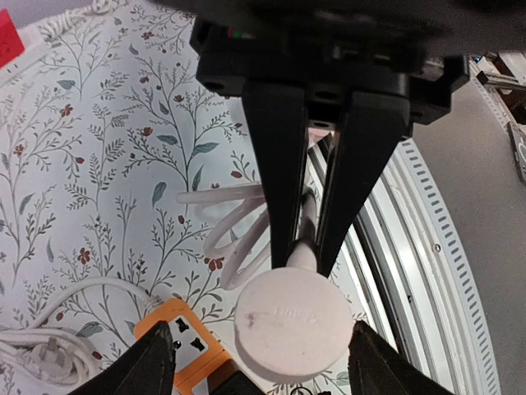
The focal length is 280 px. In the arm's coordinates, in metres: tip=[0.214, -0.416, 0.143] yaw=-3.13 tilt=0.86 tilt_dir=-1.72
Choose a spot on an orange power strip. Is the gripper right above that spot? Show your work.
Orange power strip: at (216, 355)
Going straight down, the gripper lands at: (261, 338)
Offset right in the image ≈ -0.012 m
Offset up in the image ≈ -0.025 m
Image right, in the arm's axes = (cos(yaw), sin(yaw)) = (cos(-3.13), sin(-3.13)) = (-1.000, -0.012)
Image up, in the arm's axes = (-sin(yaw), cos(yaw)) = (0.012, -1.000)
Move = offset right × image right + offset up × image up = -0.012 × (-1.000, -0.012) + (-0.025) × (0.012, -1.000) = (0.012, 0.025) m
New position = tip + move = (0.214, -0.416) + (0.012, 0.025) = (0.226, -0.391) m
Length of the move = √(0.012² + 0.025²) = 0.028 m
Lined up (within 0.02 m)? 0.028 ≥ 0.02, so no
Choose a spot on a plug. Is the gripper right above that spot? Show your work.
Plug: at (53, 361)
Going straight down, the gripper lands at: (261, 338)
Offset right in the image ≈ -0.142 m
Offset up in the image ≈ -0.048 m
Image right, in the arm's axes = (cos(yaw), sin(yaw)) = (cos(-3.13), sin(-3.13)) = (-1.000, -0.012)
Image up, in the arm's axes = (-sin(yaw), cos(yaw)) = (0.012, -1.000)
Move = offset right × image right + offset up × image up = -0.142 × (-1.000, -0.012) + (-0.048) × (0.012, -1.000) = (0.141, 0.050) m
New position = tip + move = (0.214, -0.416) + (0.141, 0.050) = (0.355, -0.366) m
Length of the move = √(0.141² + 0.050²) = 0.150 m
Lined up (within 0.02 m)? 0.150 ≥ 0.02, so no
